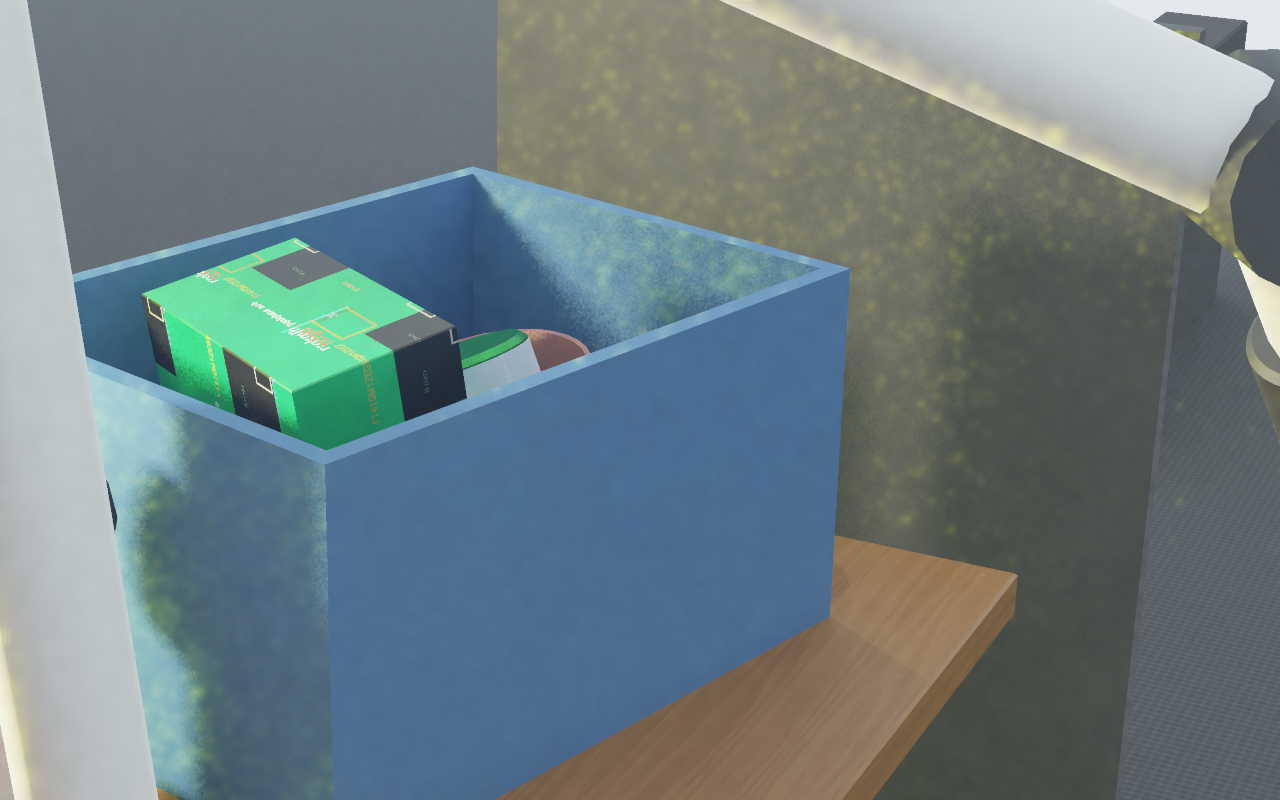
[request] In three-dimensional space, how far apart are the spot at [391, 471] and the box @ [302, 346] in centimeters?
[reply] 14.2
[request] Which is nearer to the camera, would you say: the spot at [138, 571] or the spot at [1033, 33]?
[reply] spot at [1033, 33]
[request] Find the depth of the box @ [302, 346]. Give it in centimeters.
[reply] 121.0
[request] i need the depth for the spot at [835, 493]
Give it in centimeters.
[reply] 139.5
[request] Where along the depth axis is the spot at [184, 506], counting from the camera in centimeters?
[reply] 114.0
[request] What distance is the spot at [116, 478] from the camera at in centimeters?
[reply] 117.2
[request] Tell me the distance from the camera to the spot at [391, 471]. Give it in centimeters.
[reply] 109.6
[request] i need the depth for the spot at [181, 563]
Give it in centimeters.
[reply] 115.5
